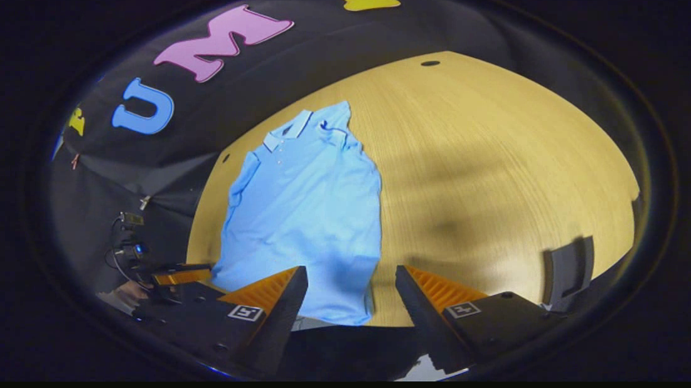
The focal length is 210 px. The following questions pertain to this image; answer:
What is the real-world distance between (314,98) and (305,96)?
83mm

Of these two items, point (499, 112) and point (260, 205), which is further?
point (260, 205)

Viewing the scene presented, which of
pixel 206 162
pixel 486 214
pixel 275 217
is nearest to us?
pixel 486 214

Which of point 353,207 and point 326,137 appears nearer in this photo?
point 353,207

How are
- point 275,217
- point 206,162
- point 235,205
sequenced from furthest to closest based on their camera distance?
point 206,162, point 235,205, point 275,217

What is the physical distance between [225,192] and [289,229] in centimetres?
40.2

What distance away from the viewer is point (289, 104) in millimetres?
680

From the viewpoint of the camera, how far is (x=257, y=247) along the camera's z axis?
0.329 m

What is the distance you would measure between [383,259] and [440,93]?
1.133 feet

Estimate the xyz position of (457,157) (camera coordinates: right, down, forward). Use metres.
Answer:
(0.150, -0.055, 0.235)

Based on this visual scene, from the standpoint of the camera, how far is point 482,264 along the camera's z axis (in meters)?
0.158

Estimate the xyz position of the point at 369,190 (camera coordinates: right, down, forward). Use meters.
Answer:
(0.034, -0.005, 0.277)

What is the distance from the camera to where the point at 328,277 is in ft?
0.761

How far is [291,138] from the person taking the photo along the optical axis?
1.555 feet

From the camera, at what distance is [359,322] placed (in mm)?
185

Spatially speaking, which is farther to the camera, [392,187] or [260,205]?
[260,205]

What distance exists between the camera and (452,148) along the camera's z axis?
245 millimetres

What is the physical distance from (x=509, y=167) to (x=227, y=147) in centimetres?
102.5

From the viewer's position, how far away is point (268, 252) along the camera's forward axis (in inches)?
12.05

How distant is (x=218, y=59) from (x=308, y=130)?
426 millimetres

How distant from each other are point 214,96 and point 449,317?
82.5 centimetres

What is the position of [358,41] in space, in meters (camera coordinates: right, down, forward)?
(0.037, -0.538, 0.448)

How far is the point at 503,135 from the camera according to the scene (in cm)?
20.8
